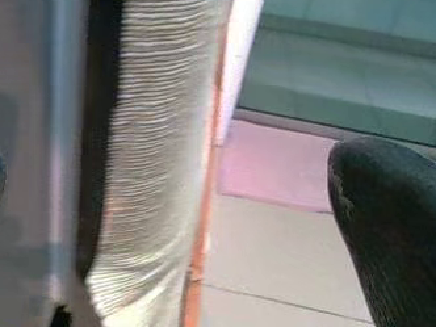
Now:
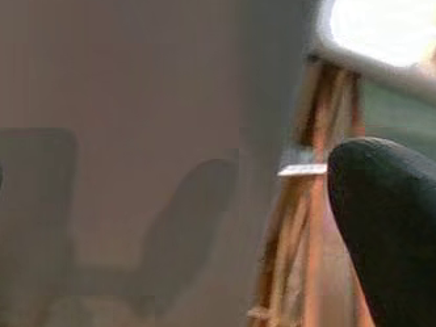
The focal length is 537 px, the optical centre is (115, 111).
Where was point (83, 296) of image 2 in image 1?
out of view
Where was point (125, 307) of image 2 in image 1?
out of view
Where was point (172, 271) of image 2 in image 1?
out of view
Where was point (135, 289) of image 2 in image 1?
out of view
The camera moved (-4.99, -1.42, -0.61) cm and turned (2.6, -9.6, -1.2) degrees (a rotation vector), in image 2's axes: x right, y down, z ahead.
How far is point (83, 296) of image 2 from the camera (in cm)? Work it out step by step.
Same point in image 1: out of view, so can't triangulate
Estimated depth ≈ 24.0 cm
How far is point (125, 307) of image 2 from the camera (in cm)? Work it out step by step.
Same point in image 1: out of view, so can't triangulate
Estimated depth ≈ 23.5 cm
